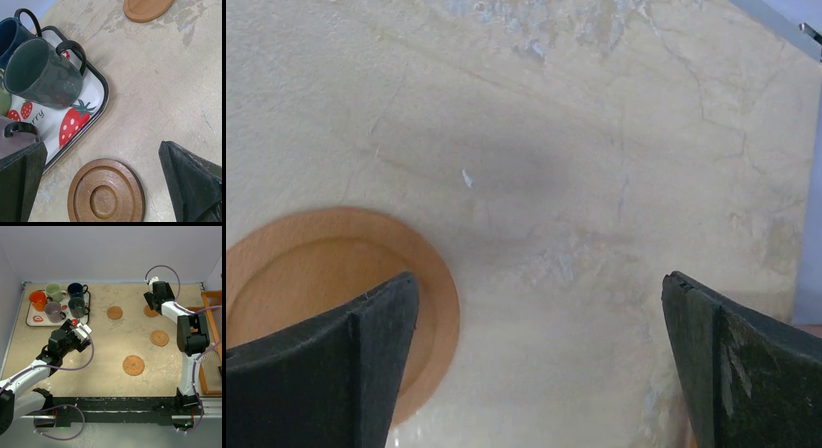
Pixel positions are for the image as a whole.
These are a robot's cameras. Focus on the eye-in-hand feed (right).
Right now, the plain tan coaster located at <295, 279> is 8.5 cm from the gripper tips.
